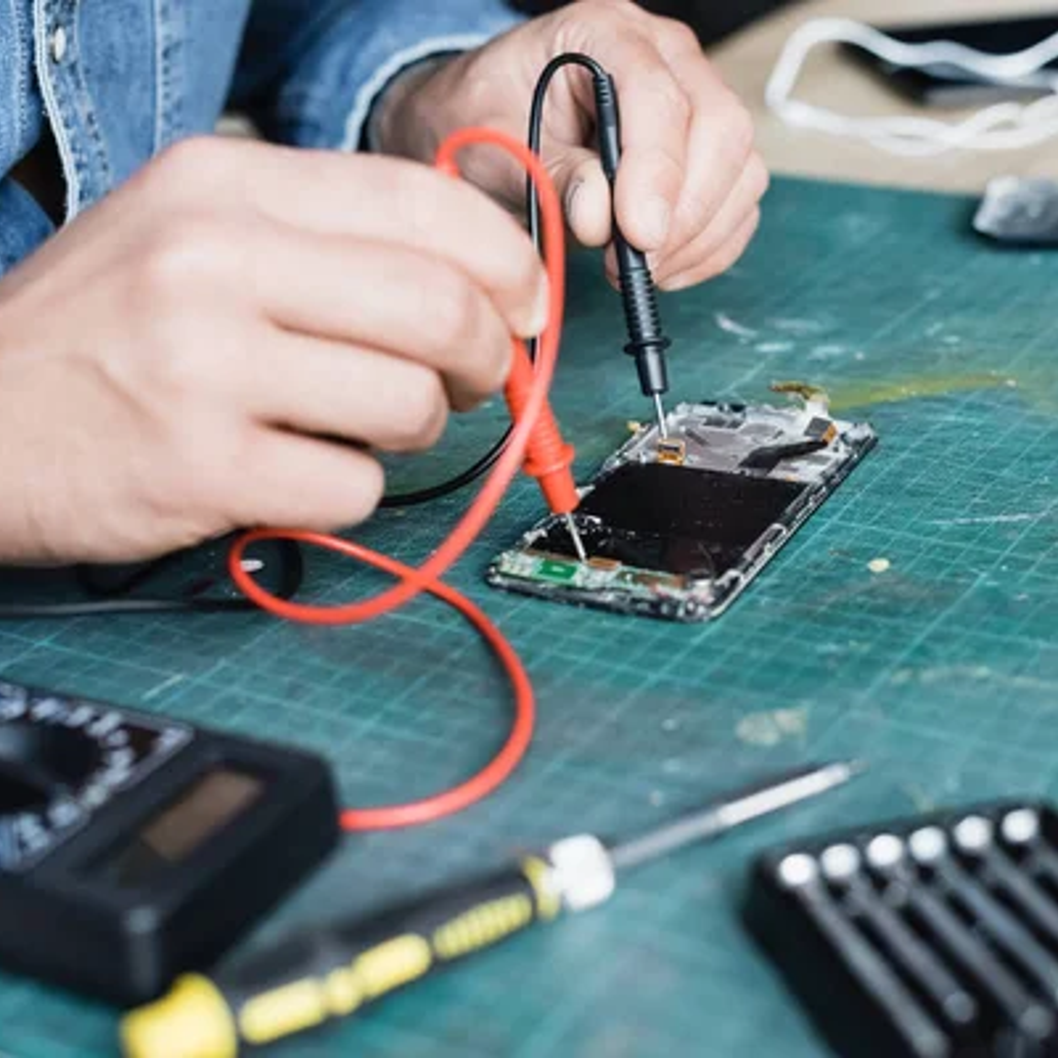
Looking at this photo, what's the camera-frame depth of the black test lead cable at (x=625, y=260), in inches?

28.5 inches

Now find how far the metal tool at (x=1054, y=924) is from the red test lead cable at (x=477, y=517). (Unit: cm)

18.2 centimetres

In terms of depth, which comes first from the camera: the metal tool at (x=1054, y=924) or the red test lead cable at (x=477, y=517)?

The metal tool

